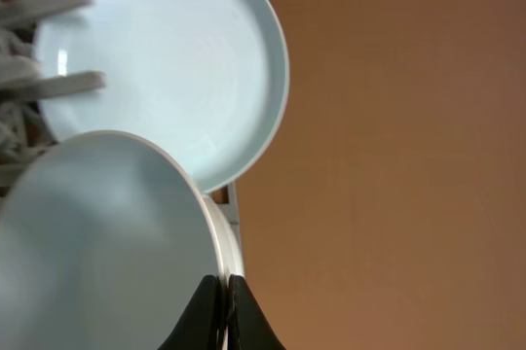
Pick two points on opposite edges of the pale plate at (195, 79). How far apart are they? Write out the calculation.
Real size ≈ 16.8 cm
Edge pixels: (69, 96), (287, 96)
Apparent size = 287 - 69 = 218 px
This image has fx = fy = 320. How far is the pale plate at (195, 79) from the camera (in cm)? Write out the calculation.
Distance from the camera = focal length · real size / apparent size = 320 · 16.8 / 218 = 24.7 cm
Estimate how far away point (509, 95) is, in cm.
36.2
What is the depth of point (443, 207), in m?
0.41
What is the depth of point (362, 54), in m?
0.40
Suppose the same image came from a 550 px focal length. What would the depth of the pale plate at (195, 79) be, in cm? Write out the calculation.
Distance from the camera = focal length · real size / apparent size = 550 · 16.8 / 218 = 42.4 cm
